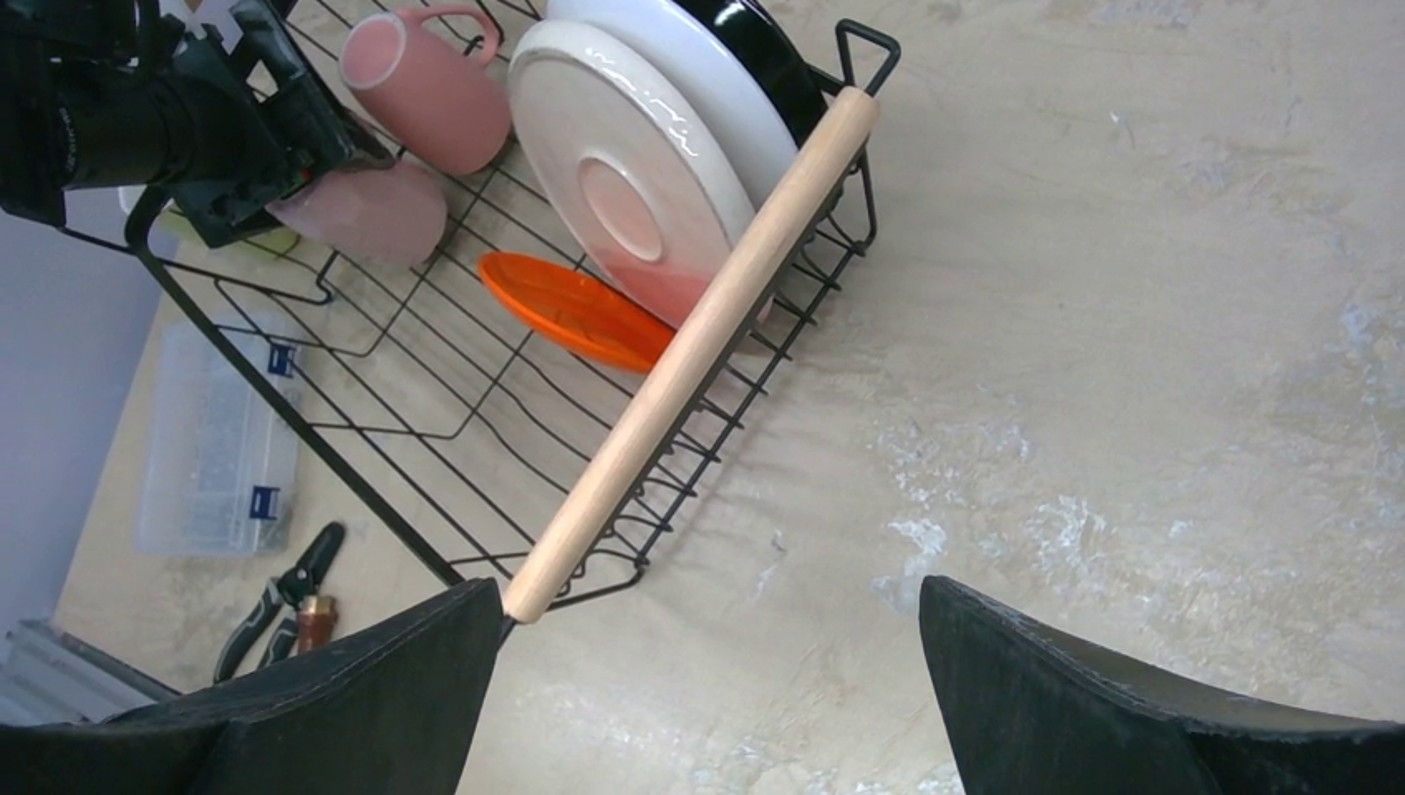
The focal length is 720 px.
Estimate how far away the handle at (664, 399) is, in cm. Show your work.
Real span ~ 25.0 cm
Edges: (515, 620), (869, 97)
Span in pixels = sqrt((869 - 515)**2 + (620 - 97)**2) = 632 px
Depth = focal length * real span / span in pixels = 720 * 25.0 / 632 = 28.5 cm
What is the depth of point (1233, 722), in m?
0.061
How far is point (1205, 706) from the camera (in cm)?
7.2
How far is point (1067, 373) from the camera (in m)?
0.419
